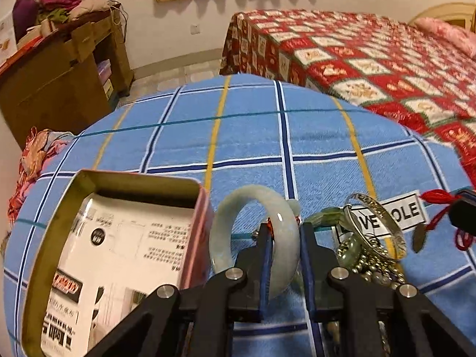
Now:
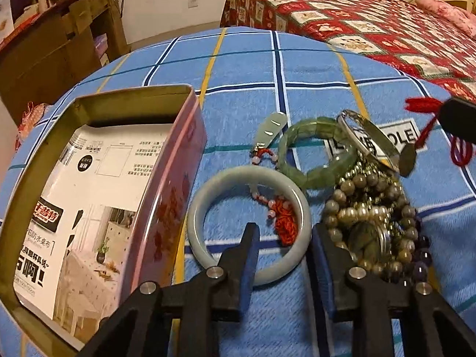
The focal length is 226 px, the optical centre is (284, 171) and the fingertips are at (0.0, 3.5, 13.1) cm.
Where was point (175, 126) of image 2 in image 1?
[193, 226]
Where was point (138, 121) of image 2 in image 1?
[147, 198]
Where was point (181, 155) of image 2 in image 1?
[199, 254]
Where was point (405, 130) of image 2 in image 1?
[409, 204]
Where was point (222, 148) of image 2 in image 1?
[233, 235]
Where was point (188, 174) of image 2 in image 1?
[205, 272]
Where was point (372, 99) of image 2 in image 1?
[378, 171]
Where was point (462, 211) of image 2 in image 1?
[458, 282]
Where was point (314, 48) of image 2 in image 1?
[320, 107]
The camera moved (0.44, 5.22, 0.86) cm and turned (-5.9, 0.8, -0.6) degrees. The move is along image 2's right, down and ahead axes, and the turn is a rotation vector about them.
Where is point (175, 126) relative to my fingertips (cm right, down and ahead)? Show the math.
Match in image 1: (193, 226)
Lens distortion: too large to triangulate
Depth ≈ 11.9 cm
Right of the camera ≈ -6.3 cm
Down from the camera ≈ -2.6 cm
Offset = (right, down, depth) − fingertips = (-6.3, -2.6, 11.9) − (0.0, 3.5, 13.1) = (-6.3, -6.1, -1.2) cm
Between the fingers? no
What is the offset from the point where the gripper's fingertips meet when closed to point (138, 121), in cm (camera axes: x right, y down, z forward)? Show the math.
Match in image 1: (147, 198)
Lens distortion: too large to triangulate
Depth ≈ 17.2 cm
Right of the camera ≈ -13.4 cm
Down from the camera ≈ -4.7 cm
Offset = (right, down, depth) − fingertips = (-13.4, -4.7, 17.2) − (0.0, 3.5, 13.1) = (-13.4, -8.2, 4.1) cm
Between the fingers? no
